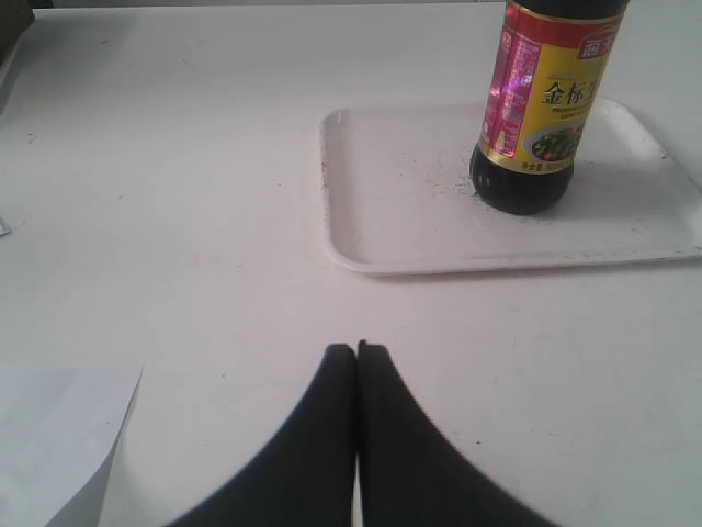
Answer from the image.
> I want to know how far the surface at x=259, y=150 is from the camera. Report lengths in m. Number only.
0.429
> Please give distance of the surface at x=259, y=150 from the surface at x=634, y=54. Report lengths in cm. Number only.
40.3
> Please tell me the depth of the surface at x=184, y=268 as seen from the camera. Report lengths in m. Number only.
0.332
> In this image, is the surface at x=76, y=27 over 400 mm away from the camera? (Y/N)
Y
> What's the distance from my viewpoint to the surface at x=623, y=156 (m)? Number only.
0.420
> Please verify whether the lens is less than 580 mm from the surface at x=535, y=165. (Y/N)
Y
